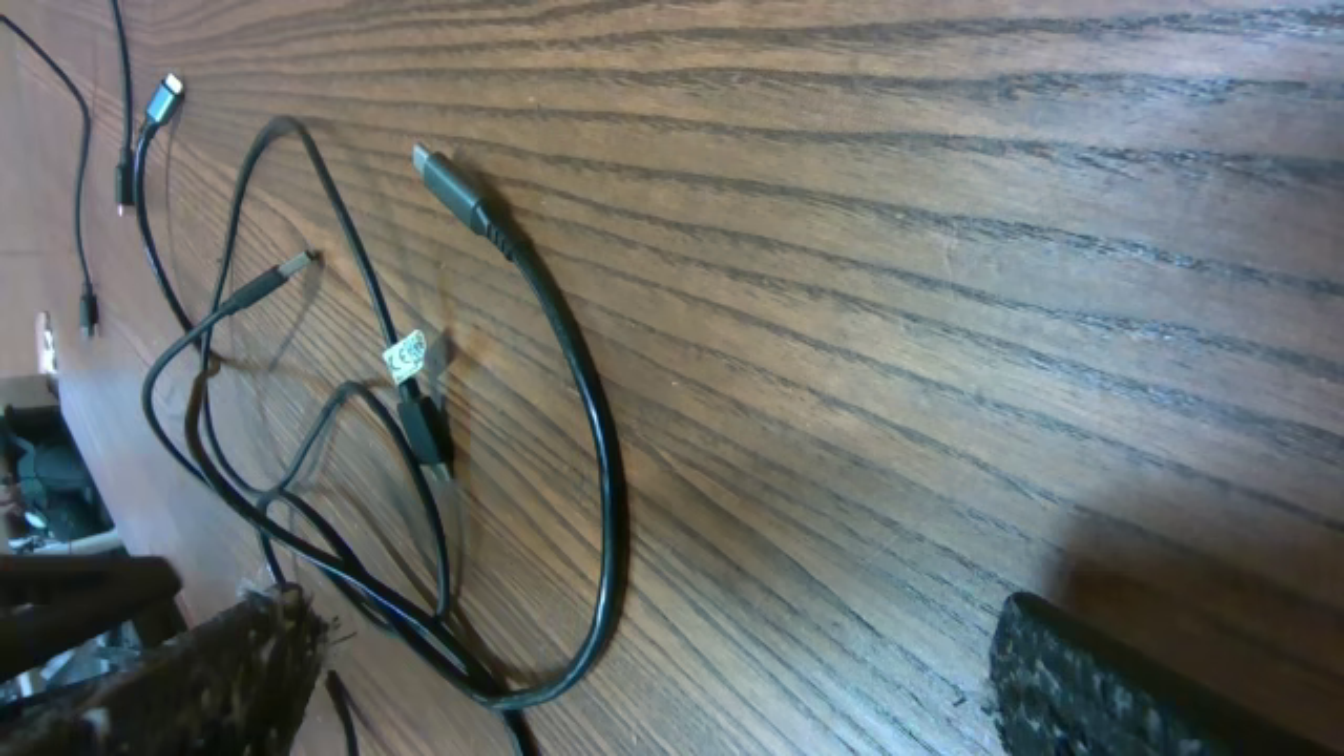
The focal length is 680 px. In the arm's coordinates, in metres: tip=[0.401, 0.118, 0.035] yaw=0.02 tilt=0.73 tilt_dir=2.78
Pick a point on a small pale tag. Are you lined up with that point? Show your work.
Small pale tag: at (404, 355)
Where the gripper would land if it went straight down: (817, 529)
Error right in the image ≈ -0.133 m
Error up in the image ≈ 0.021 m
Image right, in the arm's axes = (cos(yaw), sin(yaw)) = (cos(0.02), sin(0.02)) = (1.000, 0.020)
Image up, in the arm's axes = (-sin(yaw), cos(yaw)) = (-0.020, 1.000)
Move = error right · image right + error up · image up = -0.133 · (1.000, 0.020) + 0.021 · (-0.020, 1.000) = (-0.133, 0.018) m
Target = tip + move = (0.401, 0.118) + (-0.133, 0.018) = (0.268, 0.136) m
Distance to move = √((-0.133)² + 0.018²) = 0.134 m
Lined up (within 0.02 m)? 0.134 ≥ 0.02, so no
